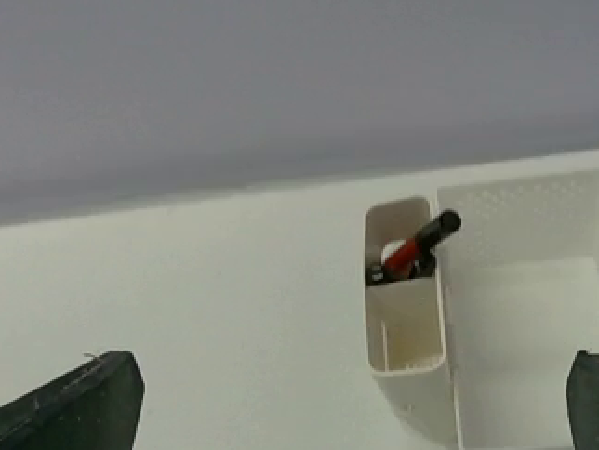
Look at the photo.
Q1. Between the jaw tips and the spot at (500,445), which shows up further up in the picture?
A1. The jaw tips.

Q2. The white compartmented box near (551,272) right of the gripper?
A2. Yes.

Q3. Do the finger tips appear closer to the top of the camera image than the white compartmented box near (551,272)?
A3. No.

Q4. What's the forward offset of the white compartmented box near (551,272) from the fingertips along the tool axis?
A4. 28.7 centimetres.

